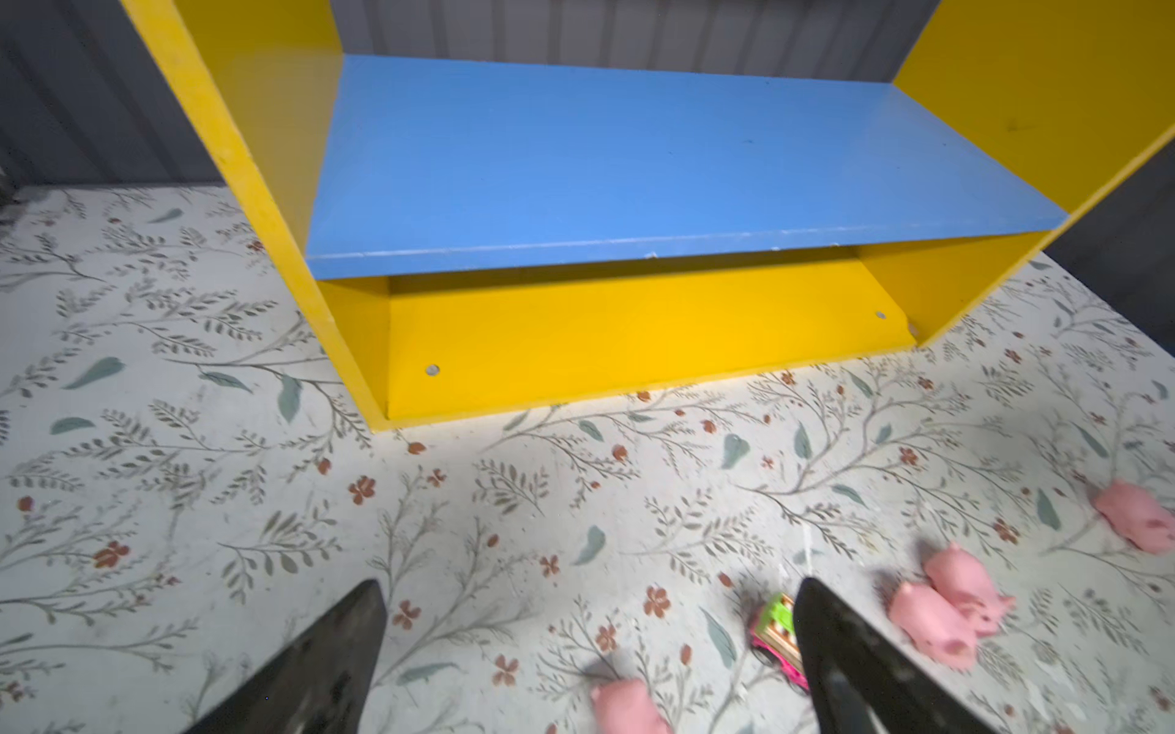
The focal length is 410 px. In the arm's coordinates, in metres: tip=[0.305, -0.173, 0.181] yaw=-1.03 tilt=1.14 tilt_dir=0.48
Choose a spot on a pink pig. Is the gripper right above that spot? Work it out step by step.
Pink pig: at (940, 633)
Spot straight below the gripper: (547, 670)
Offset right in the image ≈ 0.227 m
Offset up in the image ≈ 0.013 m
Image right, in the arm's axes = (cos(yaw), sin(yaw)) = (cos(-1.03), sin(-1.03)) = (0.515, -0.857)
Image up, in the arm's axes = (-sin(yaw), cos(yaw)) = (0.857, 0.515)
Move = offset right · image right + offset up · image up = 0.227 · (0.515, -0.857) + 0.013 · (0.857, 0.515) = (0.128, -0.188) m
New position = tip + move = (0.305, -0.173) + (0.128, -0.188) = (0.433, -0.361) m
Distance to move = √(0.128² + (-0.188)²) = 0.227 m
Lined up (within 0.02 m)? 0.227 ≥ 0.02, so no
